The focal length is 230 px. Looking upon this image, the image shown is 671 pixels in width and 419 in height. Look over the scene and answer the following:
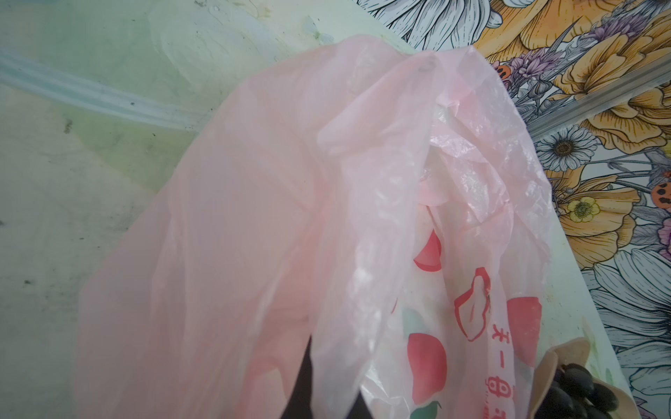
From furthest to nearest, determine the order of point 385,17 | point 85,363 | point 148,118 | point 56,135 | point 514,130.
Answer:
point 385,17, point 514,130, point 148,118, point 56,135, point 85,363

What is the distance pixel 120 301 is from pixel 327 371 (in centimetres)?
10.8

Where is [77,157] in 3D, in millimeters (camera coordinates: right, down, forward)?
(-133, -22, 126)

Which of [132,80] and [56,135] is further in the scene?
[132,80]

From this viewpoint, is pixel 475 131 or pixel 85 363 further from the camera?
pixel 475 131

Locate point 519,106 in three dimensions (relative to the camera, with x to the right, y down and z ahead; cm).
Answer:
(52.6, -24.3, 64.3)

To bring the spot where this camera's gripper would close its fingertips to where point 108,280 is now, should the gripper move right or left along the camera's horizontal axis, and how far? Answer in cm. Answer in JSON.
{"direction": "left", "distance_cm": 10.5}

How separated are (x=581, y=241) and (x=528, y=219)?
60.2 cm

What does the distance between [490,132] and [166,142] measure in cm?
26.3

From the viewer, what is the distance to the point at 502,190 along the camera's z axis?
23.4 centimetres

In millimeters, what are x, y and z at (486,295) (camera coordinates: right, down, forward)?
(152, 83, 224)

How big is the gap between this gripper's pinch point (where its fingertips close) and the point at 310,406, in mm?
33

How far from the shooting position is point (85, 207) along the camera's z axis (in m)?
0.121

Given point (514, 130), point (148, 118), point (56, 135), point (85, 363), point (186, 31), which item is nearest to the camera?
point (85, 363)

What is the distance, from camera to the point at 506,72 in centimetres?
54.2

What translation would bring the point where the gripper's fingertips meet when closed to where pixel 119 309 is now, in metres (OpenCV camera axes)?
(-0.098, -0.003, 0.018)

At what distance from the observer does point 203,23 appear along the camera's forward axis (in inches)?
7.92

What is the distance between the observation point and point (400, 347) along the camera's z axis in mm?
195

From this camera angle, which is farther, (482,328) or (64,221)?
(482,328)

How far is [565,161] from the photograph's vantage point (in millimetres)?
658

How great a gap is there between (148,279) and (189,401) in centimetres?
5.8

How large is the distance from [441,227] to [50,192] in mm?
316

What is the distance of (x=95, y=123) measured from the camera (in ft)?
0.444

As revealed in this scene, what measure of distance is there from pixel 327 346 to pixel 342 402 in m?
0.017

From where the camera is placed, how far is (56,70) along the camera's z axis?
0.438ft

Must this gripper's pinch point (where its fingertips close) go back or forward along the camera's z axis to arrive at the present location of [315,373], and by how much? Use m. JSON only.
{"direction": "back", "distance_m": 0.024}

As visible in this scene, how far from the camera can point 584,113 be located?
0.633 m
